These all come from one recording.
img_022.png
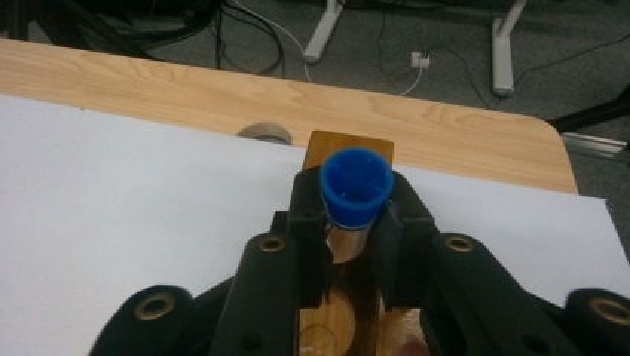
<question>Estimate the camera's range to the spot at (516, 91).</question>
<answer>~1.232 m</answer>
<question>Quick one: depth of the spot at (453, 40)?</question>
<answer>~1.408 m</answer>
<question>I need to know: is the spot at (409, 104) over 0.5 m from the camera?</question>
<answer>Nope</answer>
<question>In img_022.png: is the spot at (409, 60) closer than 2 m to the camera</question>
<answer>Yep</answer>
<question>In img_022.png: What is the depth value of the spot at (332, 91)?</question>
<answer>~0.310 m</answer>
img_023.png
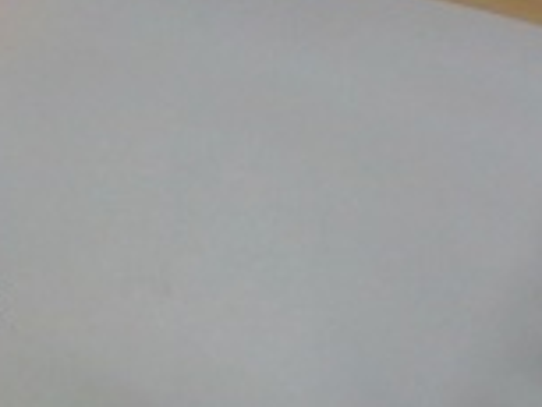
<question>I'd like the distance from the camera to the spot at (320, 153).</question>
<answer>~0.321 m</answer>
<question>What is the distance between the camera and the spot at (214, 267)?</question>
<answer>~0.275 m</answer>
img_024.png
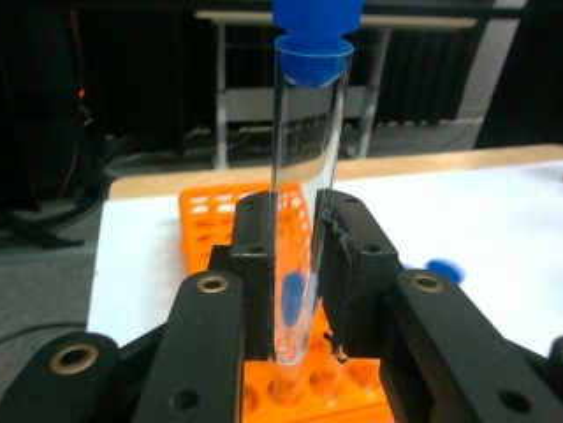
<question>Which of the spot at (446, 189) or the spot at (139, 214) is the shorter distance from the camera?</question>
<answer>The spot at (139, 214)</answer>
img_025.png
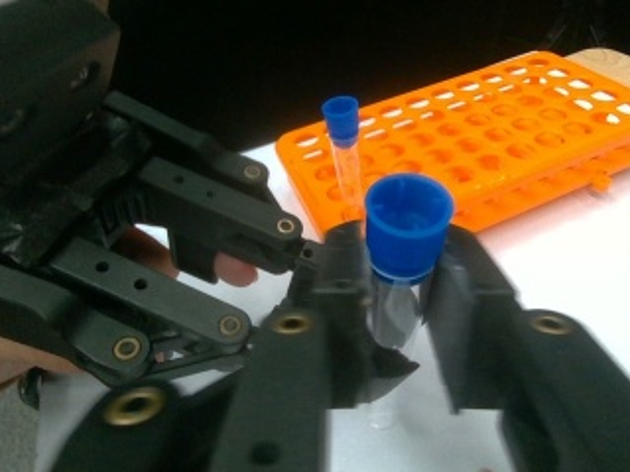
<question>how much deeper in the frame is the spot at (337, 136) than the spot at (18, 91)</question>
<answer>~0.085 m</answer>
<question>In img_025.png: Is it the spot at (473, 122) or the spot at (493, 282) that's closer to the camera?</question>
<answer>The spot at (493, 282)</answer>
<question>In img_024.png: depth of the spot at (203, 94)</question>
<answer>~1.925 m</answer>
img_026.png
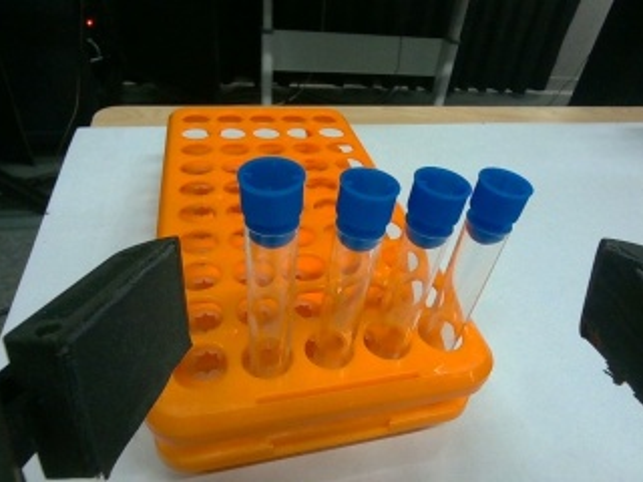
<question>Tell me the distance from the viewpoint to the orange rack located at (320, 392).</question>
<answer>~0.147 m</answer>
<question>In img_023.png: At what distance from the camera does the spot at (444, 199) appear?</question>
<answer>~0.297 m</answer>
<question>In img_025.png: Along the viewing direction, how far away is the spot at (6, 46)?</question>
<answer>~0.110 m</answer>
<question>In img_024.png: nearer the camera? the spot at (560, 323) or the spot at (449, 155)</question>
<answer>The spot at (560, 323)</answer>
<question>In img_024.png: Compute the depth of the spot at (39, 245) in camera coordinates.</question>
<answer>~1.295 m</answer>
